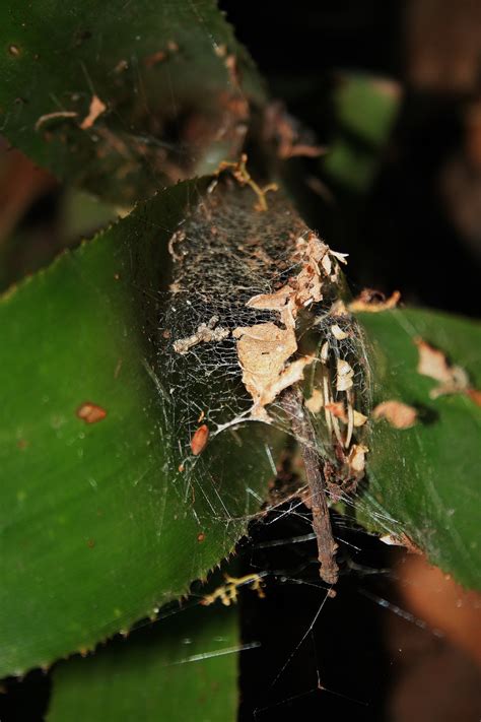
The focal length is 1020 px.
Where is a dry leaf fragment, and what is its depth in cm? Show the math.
Position in the image: (268, 362)
Endpoints: (264, 415), (265, 323)
Size in pixels = sqrt((265 - 264)**2 + (415 - 323)**2) = 92 px
Real size ~ 2.4 cm
Depth = focal length * real size / size in pixels = 1020 * 2.4 / 92 = 26.6 cm
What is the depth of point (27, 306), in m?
0.234
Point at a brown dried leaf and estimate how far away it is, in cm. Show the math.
Position in the image: (440, 371)
Endpoints: (414, 340), (461, 392)
Size in pixels = sqrt((461 - 414)**2 + (392 - 340)**2) = 70 px
Real size ~ 1.8 cm
Depth = focal length * real size / size in pixels = 1020 * 1.8 / 70 = 26.2 cm
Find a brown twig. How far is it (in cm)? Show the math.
Position in the image: (313, 482)
Endpoints: (292, 387), (333, 582)
Size in pixels = sqrt((333 - 292)**2 + (582 - 387)**2) = 199 px
Real size ~ 5.3 cm
Depth = focal length * real size / size in pixels = 1020 * 5.3 / 199 = 27.2 cm
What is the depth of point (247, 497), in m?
0.292
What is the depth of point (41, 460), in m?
0.244
